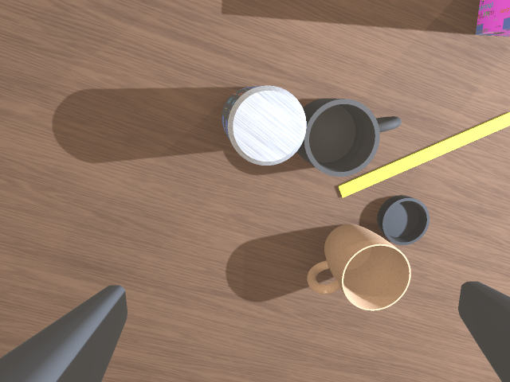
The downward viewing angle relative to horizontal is 75°.
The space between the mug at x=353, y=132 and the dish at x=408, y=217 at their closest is 2.9 in.
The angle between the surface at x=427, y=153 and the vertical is 89°.
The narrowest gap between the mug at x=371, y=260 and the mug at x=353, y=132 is 2.7 in.
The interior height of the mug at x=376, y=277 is 3.4 in.
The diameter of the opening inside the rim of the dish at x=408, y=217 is 2.0 in.
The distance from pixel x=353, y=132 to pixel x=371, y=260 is 6.1 in.
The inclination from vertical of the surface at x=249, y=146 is 90°.
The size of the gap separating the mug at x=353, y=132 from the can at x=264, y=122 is 0.5 in.
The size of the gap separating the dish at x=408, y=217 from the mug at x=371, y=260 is 0.4 in.
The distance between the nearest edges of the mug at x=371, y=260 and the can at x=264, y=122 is 4.9 in.
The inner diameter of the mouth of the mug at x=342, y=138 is 2.6 in.
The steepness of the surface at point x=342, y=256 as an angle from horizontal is 89°.
